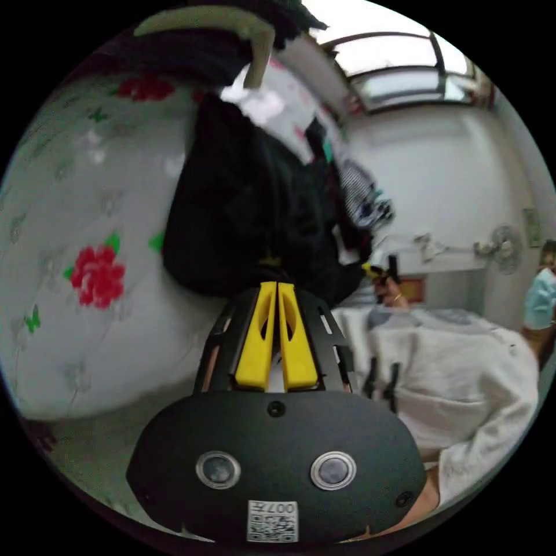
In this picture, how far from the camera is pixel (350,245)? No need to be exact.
82 cm

